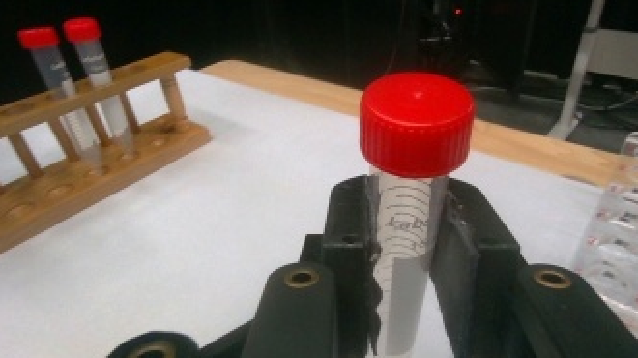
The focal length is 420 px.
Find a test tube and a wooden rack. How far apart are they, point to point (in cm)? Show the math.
Test tube: pixel (416, 105), depth ≈ 6.1 cm
Wooden rack: pixel (4, 215), depth ≈ 31.3 cm
Difference in the image plane ≈ 27.7 cm
Depth difference = 31.3 − 6.1 = 25.2 cm
Distance = √(difference in the image plane² + depth difference²) = √(27.7² + 25.2²) = 37.4 cm
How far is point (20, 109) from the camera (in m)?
0.298
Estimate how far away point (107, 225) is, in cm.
32.3
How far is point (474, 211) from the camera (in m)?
0.081
